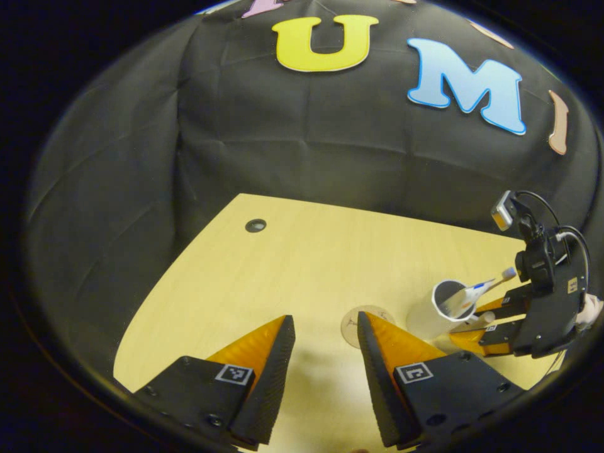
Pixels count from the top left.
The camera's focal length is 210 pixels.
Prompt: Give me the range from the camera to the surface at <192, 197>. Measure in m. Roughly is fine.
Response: The depth is 0.95 metres.

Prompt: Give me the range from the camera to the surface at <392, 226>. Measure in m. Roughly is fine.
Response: The depth is 0.53 metres.

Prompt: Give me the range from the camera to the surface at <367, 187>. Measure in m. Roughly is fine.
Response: The depth is 0.64 metres.

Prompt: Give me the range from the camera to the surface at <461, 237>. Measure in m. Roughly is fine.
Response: The depth is 0.47 metres.

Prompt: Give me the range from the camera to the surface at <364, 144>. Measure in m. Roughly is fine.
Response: The depth is 0.55 metres.

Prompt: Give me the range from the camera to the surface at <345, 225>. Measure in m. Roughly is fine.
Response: The depth is 0.54 metres.

